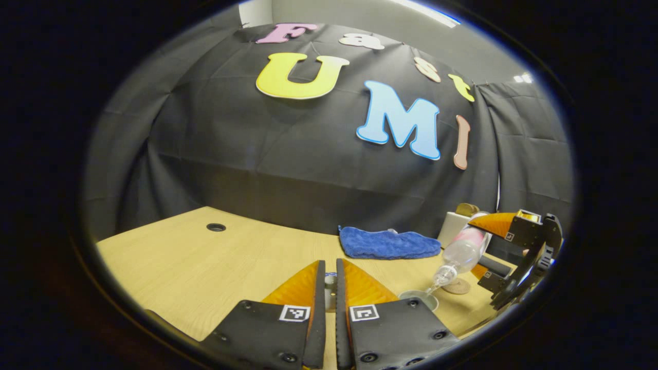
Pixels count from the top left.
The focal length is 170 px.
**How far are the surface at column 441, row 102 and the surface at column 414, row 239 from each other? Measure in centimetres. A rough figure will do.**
78 centimetres.

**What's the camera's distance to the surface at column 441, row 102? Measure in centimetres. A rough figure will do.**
59 centimetres.

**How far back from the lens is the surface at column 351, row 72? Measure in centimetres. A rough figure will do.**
54 centimetres.

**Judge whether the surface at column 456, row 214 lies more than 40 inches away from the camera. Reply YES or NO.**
NO.

